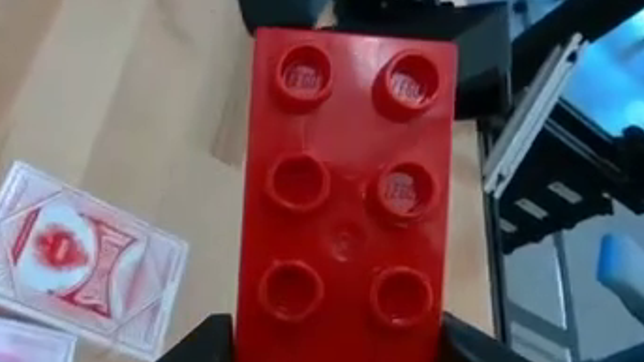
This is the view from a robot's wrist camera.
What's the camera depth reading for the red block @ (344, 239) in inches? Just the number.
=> 3.7
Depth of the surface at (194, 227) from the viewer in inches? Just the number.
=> 13.1
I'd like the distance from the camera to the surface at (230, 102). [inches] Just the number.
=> 15.5
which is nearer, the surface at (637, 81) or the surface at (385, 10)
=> surface at (385, 10)
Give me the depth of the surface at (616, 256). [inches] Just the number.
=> 33.9
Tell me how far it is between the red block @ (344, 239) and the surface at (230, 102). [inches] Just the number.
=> 12.3
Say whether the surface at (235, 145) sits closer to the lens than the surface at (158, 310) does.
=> no
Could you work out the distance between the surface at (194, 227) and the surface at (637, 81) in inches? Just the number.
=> 143.1
